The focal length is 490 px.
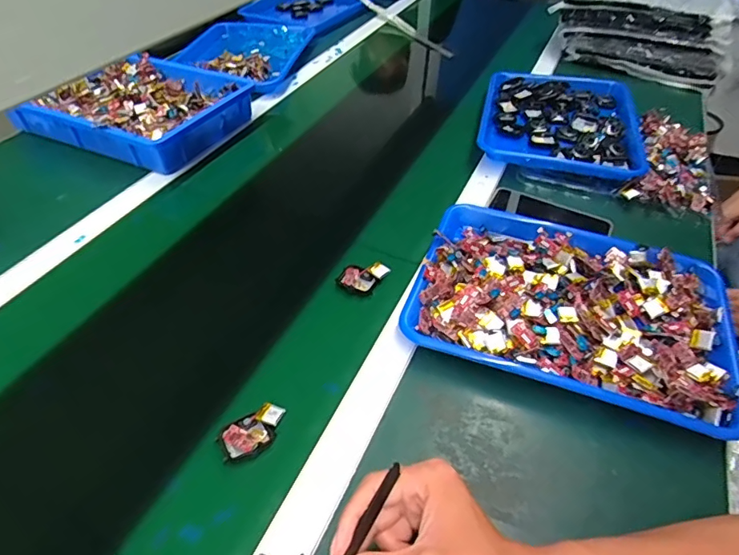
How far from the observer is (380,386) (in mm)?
516

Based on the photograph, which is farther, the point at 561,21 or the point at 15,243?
the point at 561,21

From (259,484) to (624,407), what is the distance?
1.082ft

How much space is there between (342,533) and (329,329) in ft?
0.814

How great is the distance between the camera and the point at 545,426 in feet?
1.488

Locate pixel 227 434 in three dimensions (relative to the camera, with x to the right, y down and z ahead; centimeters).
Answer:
(-12.7, 14.0, 44.1)

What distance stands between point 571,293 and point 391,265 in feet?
0.668

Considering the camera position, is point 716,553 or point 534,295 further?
point 534,295

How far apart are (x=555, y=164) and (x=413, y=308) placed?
0.364 meters

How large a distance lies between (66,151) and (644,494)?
89.8 centimetres

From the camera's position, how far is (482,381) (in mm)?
480

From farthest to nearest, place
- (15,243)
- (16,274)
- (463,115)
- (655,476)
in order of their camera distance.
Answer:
(463,115)
(15,243)
(16,274)
(655,476)

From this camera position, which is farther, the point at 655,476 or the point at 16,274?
the point at 16,274

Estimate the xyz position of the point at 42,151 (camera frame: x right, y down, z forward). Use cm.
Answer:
(-52.8, -20.4, 79.9)

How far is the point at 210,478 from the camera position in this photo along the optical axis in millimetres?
420

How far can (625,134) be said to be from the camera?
0.778 meters

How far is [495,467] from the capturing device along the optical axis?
1.408 feet

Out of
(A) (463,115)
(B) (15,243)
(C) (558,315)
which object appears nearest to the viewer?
(C) (558,315)

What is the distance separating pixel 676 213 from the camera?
69.9 cm

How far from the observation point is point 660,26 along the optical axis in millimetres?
981

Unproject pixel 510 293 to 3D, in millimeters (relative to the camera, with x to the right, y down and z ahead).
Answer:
(154, 17, 538)

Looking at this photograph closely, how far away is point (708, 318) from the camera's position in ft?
1.702

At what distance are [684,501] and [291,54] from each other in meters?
1.029
